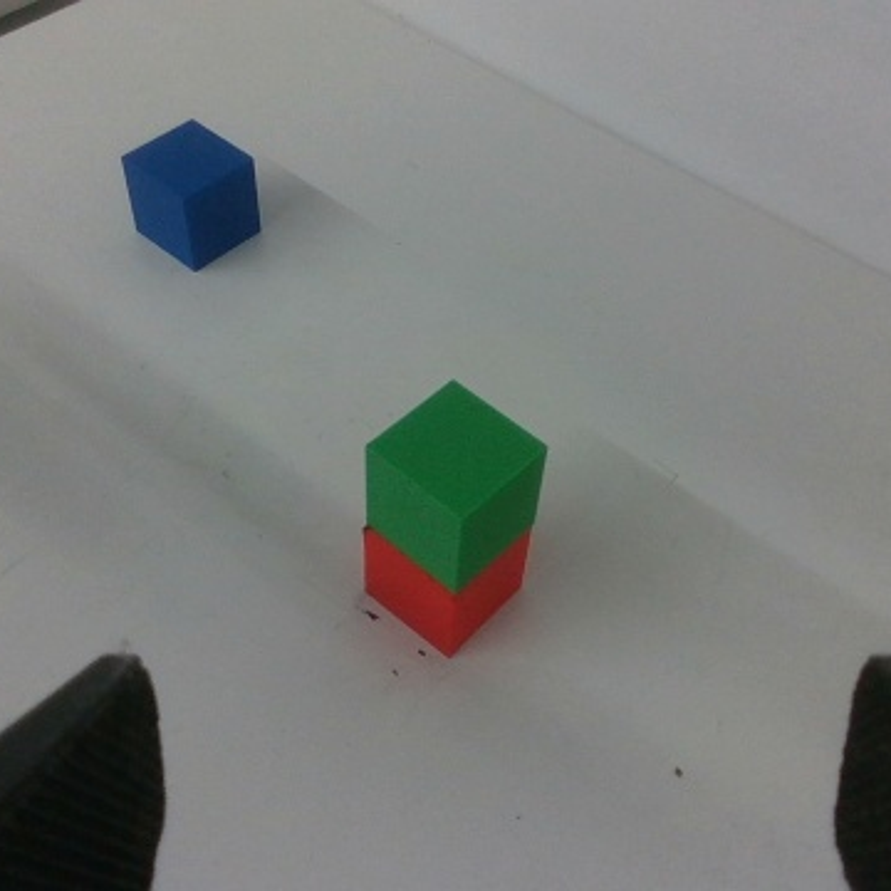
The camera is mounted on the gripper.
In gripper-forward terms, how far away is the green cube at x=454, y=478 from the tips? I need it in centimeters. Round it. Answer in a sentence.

I'd say 28 cm.

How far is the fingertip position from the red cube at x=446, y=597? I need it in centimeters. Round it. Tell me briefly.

Around 33 cm, I'd say.

